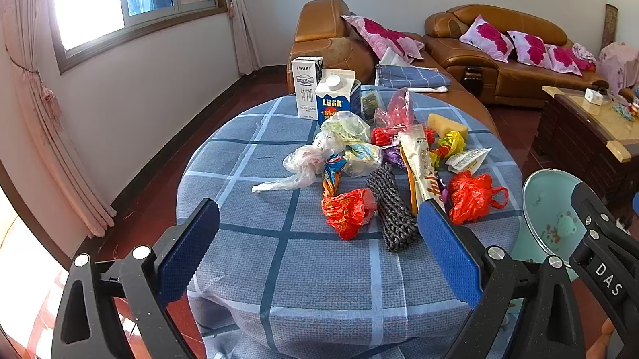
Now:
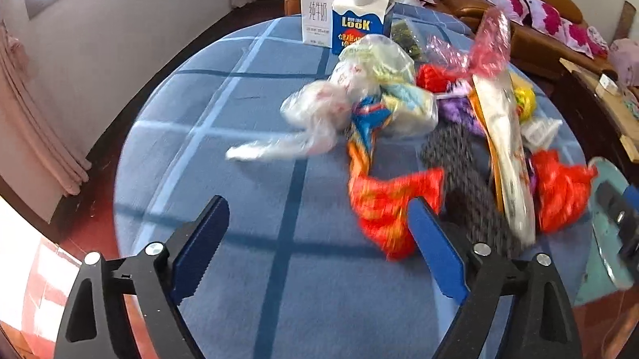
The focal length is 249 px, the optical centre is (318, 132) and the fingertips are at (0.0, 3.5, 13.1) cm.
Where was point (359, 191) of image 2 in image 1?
[325, 203]
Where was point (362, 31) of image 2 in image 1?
[336, 108]
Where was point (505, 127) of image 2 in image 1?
[417, 161]
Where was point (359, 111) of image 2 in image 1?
[328, 162]
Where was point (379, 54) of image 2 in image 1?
[344, 124]
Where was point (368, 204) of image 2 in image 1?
[329, 209]
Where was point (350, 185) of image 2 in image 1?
[321, 202]
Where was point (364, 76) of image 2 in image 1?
[333, 140]
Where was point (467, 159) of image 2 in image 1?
[390, 182]
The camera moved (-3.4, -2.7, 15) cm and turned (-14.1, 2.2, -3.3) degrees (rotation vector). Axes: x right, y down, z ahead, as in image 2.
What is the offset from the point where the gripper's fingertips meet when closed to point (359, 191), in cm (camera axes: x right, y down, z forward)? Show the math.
Same point in image 1: (325, 203)
Lens distortion: small
With the camera's turn undone = (325, 203) rotated by (14.1, -2.2, 3.3) degrees = (313, 140)
Parallax in y = 140 - 191 = -51 px
Pixels from centre = 140 - 132 = 8 px
Depth = (focal length * move down - pixels from centre * move ahead) / parallax = (249 * (-2.7) - 8 * 15) / (-51) = (-672.3 - 120) / (-51) = -792.3 / (-51) = 15.5 cm
Right of the camera ≈ 2.7 cm
Down from the camera ≈ 3.8 cm
From the fingertips = (right, down, depth) - fingertips = (2.7, 3.8, 15.5) - (0.0, 3.5, 13.1) = (2.7, 0.3, 2.4) cm
Is that point where the fingertips would close? no
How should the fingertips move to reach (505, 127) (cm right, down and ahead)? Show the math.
Same point in image 1: (417, 161)
Lens distortion: too large to triangulate
Estimated depth ≈ 15.8 cm
Right of the camera ≈ 15.0 cm
Down from the camera ≈ -0.4 cm
From the fingertips = (right, down, depth) - fingertips = (15.0, -0.4, 15.8) - (0.0, 3.5, 13.1) = (15.0, -3.9, 2.7) cm
Is that point where the fingertips would close? no
